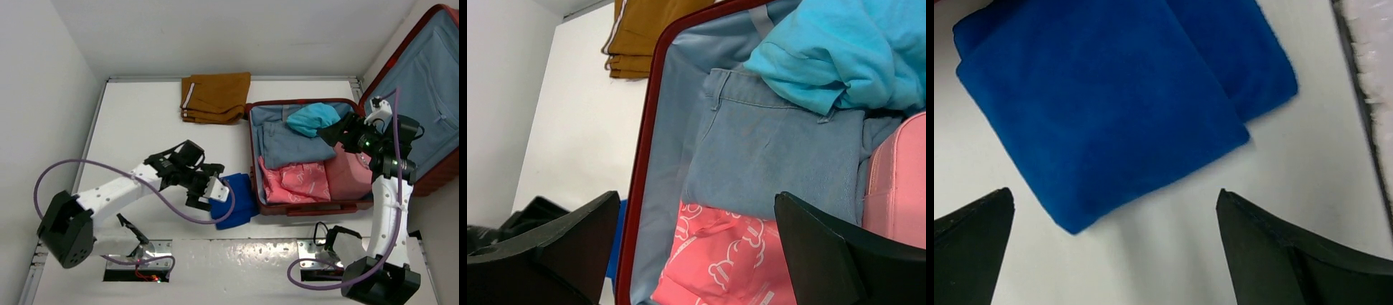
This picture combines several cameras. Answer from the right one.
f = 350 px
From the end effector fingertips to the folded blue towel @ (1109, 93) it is 0.08 m.
